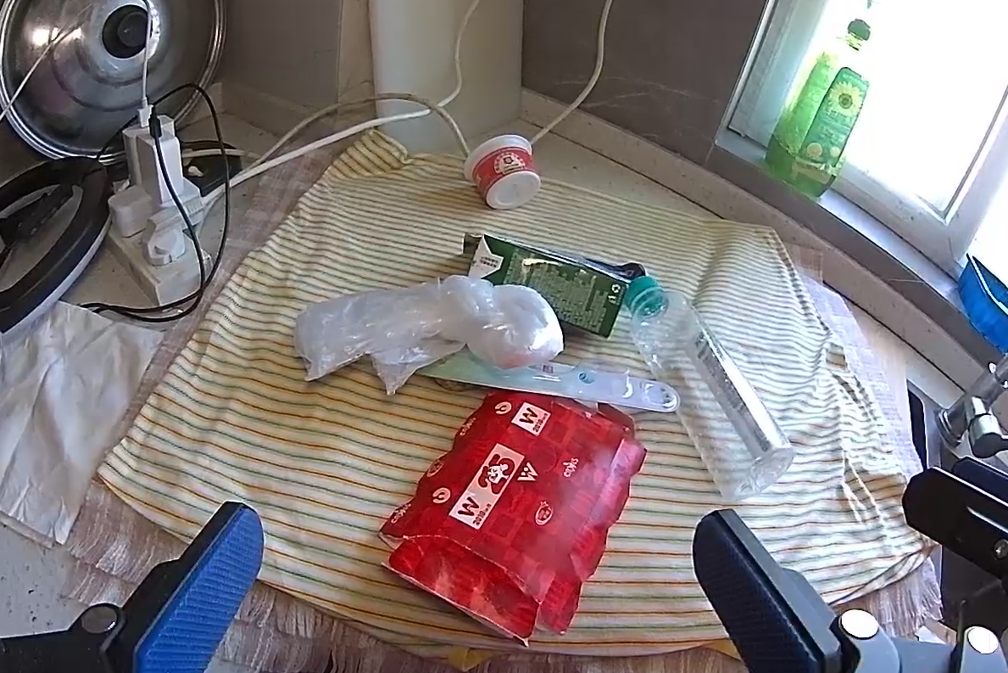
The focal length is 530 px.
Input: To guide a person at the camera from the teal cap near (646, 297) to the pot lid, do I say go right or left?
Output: Left.
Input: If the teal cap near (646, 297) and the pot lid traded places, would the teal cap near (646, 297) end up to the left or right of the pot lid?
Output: Left.
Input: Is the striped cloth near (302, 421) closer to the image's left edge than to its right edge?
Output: Yes.
